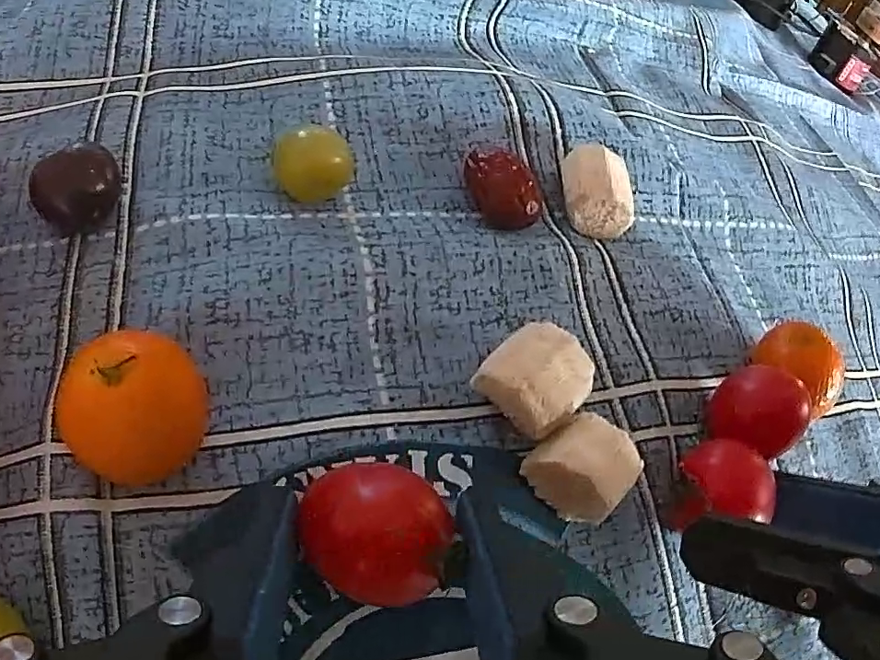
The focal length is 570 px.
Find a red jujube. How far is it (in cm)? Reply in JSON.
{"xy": [501, 188], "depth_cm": 17.2}
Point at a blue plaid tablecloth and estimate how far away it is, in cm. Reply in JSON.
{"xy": [239, 268], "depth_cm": 15.6}
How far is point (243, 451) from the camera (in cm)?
13.5
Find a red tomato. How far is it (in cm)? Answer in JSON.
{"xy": [374, 535], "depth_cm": 10.4}
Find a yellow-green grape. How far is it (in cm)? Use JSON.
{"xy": [311, 163], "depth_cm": 16.2}
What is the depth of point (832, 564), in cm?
8.6
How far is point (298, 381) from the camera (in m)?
0.145
